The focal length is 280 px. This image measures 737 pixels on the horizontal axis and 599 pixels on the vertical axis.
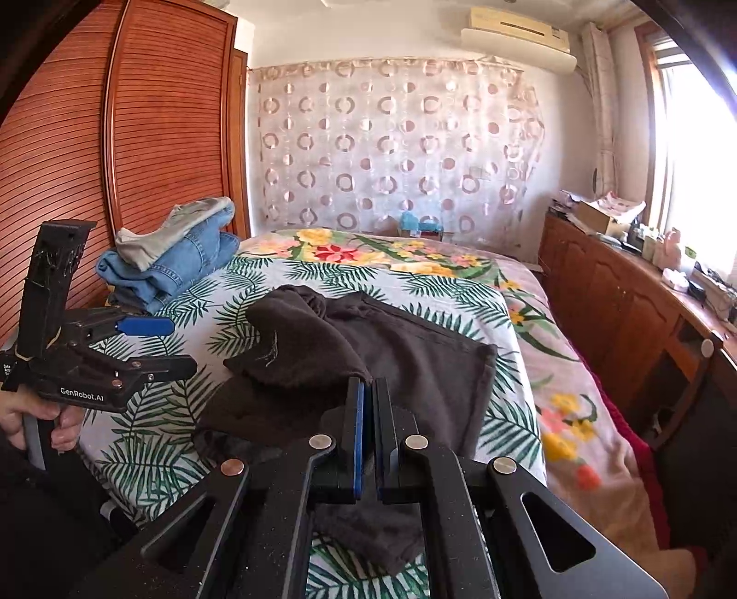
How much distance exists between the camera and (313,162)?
6.667ft

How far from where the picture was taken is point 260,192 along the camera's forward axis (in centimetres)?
222.8

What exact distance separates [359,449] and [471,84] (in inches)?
93.10

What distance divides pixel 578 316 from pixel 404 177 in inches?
60.36

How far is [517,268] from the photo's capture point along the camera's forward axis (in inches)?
45.82

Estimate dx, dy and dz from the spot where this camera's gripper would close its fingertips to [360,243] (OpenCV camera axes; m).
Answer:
(-0.020, -0.379, 1.172)

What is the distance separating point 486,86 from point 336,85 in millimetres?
1132

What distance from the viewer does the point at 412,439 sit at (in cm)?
7.9

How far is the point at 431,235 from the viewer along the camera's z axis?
1957mm

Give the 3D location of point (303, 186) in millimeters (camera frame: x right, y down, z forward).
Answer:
(-493, -1068, 2139)

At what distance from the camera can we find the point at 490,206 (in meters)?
1.868

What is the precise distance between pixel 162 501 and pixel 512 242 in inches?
91.20

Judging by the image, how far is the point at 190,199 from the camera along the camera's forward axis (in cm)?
105.1

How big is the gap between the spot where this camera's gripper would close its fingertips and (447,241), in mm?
2118

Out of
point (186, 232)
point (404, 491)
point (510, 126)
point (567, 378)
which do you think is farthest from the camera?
point (510, 126)

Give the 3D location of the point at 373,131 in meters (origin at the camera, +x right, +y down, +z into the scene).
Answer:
(0.065, -1.392, 1.829)

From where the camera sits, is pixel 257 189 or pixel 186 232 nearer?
pixel 186 232

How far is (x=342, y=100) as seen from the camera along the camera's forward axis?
173.6 centimetres

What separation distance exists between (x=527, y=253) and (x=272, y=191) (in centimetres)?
214.2

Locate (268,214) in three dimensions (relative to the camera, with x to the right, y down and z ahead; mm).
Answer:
(-833, -900, 2305)

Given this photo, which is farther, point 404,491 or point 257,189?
point 257,189

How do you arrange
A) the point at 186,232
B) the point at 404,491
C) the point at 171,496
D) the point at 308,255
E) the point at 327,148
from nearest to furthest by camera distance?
1. the point at 404,491
2. the point at 171,496
3. the point at 186,232
4. the point at 308,255
5. the point at 327,148

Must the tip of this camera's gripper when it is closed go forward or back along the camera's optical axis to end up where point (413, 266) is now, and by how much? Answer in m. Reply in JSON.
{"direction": "forward", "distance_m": 0.957}

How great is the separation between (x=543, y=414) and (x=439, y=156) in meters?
1.926

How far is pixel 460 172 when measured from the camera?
72.19 inches

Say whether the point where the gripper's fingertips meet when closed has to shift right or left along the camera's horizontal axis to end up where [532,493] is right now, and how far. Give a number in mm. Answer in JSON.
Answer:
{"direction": "right", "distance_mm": 41}
